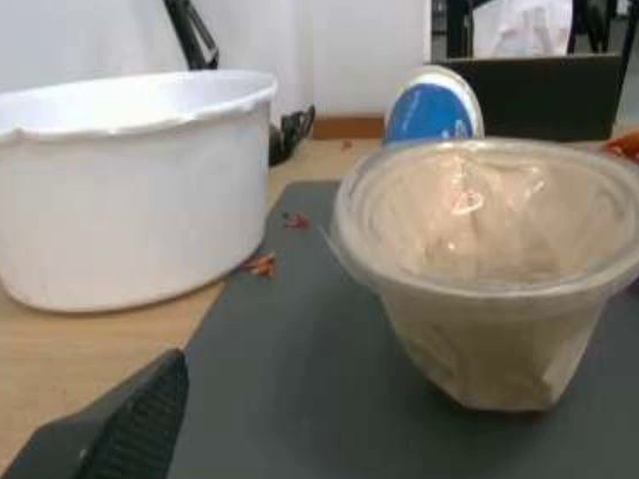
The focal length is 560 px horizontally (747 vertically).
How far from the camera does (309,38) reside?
30.11 inches

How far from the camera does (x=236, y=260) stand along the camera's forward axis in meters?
0.40

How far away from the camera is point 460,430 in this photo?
23.8 cm

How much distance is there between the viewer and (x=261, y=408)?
0.26 metres

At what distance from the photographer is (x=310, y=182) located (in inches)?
23.11

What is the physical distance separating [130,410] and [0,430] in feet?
0.73

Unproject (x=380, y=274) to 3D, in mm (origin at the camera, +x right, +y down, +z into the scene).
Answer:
(22, 10, 197)

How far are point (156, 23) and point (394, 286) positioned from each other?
2.360 ft

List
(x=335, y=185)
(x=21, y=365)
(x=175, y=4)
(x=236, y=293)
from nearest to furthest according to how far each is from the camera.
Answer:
(x=21, y=365) → (x=236, y=293) → (x=335, y=185) → (x=175, y=4)

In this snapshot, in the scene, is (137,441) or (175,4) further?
(175,4)

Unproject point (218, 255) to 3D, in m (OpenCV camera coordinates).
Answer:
(-0.067, 0.009, 0.384)

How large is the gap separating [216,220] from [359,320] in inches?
4.38

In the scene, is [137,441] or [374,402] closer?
[137,441]

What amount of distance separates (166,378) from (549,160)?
0.972ft

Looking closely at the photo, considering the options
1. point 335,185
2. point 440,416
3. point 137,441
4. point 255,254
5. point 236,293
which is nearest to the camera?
point 137,441

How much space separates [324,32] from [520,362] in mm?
591

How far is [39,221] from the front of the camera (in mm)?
339

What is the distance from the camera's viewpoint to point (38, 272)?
356 mm

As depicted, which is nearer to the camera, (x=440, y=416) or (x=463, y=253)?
(x=440, y=416)

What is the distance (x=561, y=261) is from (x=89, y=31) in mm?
751

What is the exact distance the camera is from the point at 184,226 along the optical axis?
36.0 centimetres

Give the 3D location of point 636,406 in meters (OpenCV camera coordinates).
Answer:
(0.144, 0.057, 0.239)

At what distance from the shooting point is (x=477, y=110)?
47.7cm
